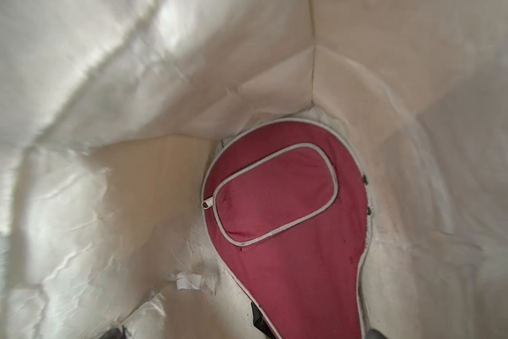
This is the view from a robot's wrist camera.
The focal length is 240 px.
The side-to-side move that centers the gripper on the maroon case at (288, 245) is 53mm to the right.
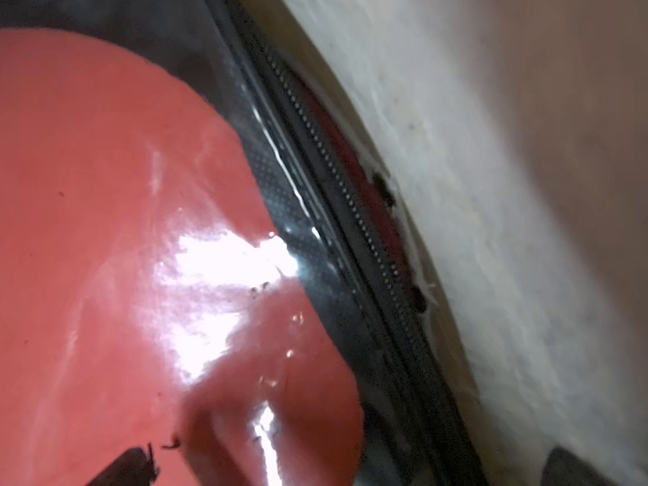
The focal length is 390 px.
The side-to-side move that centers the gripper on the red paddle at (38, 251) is 88mm to the left.
